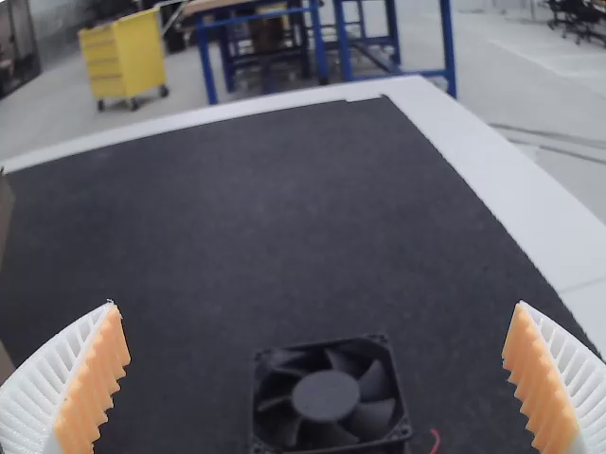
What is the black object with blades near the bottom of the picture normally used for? It is normally used to move air and keep electronics cool.
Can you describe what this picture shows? A black fan with a square frame sits on a dark table surface between two ribbed gripper fingers, with a yellow wheeled cabinet and blue-framed workbenches in the background.
Camera-wise, pixel [490, 313] or pixel [387, 236], which is closer? pixel [490, 313]
Estimate how far from the lens pixel [566, 310] is. Measure in centimetres. 38.0 cm
What is the distance between the camera and the cooling fan at [327, 398] in centimetres? 30.8 cm
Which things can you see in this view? I can see a black fan, two white and orange gripper fingers, a dark surface with a white border, a yellow cabinet on wheels and blue-framed tables.
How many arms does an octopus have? An octopus has eight arms.
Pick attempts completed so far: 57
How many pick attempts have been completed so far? So far, 57 pick attempts have been completed.
Check if pixel [360, 397] is closer to camera than pixel [301, 288]. yes
